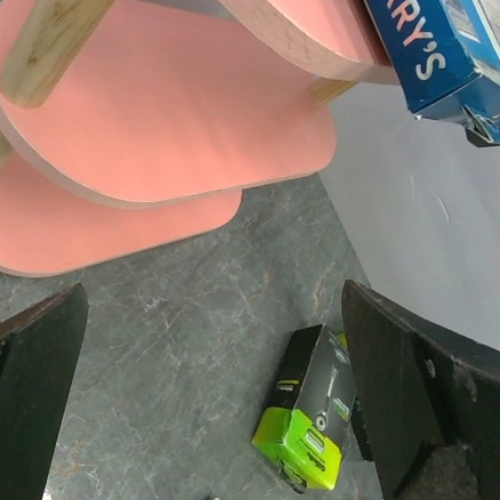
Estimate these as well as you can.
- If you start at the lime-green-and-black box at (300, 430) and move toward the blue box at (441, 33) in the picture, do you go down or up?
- up
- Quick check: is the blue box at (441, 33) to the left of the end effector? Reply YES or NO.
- NO
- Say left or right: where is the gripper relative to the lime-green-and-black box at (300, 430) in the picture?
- left
